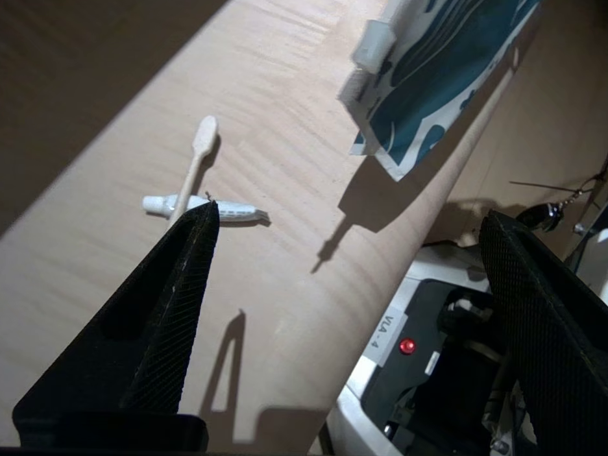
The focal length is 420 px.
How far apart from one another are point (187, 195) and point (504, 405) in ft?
1.078

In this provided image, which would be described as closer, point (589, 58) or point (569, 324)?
point (569, 324)

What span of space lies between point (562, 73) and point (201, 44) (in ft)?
4.237

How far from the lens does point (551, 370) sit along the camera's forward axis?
0.084 meters

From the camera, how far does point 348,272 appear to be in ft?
0.799

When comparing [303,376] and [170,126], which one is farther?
[170,126]

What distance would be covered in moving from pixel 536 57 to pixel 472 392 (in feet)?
3.388

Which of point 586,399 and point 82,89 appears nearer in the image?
point 586,399

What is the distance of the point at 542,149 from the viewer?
1.145 meters

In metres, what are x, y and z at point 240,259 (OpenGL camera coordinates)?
(-0.036, -0.018, -0.243)

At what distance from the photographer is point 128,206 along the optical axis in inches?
9.93

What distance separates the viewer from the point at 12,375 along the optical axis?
0.216 metres

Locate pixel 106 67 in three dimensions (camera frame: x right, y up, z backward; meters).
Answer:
(-0.133, 0.108, -0.289)

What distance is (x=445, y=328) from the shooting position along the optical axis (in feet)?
2.556

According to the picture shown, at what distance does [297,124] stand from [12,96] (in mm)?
185

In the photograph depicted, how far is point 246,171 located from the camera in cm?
26.3

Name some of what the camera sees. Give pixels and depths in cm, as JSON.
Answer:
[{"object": "small white tube", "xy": [237, 211], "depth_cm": 23.7}, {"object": "pale toothbrush", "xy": [194, 159], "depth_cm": 24.6}]

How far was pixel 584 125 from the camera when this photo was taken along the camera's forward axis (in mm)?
1178
